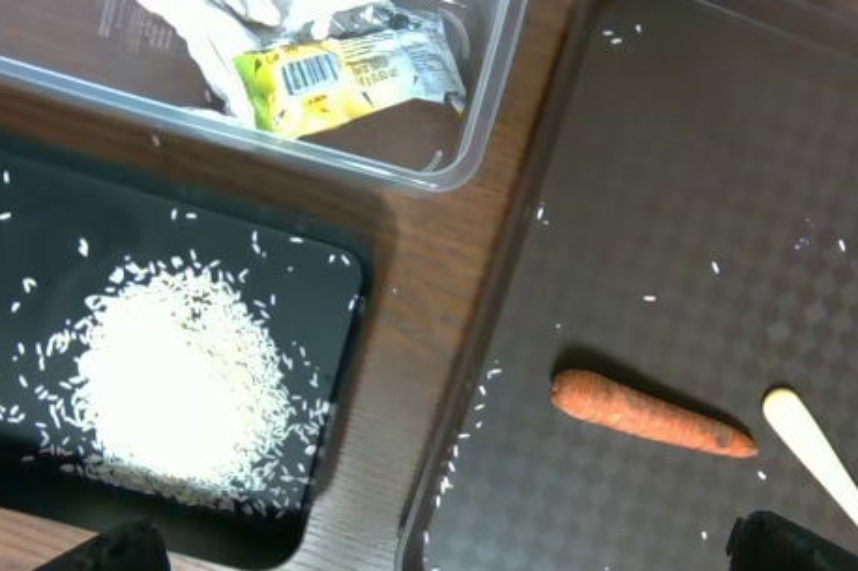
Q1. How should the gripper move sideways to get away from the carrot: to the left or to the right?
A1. Left

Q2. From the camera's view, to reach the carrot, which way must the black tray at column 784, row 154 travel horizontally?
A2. Left

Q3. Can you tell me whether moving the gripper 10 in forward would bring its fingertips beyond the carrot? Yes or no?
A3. Yes

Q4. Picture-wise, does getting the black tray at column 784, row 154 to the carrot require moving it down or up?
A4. Down

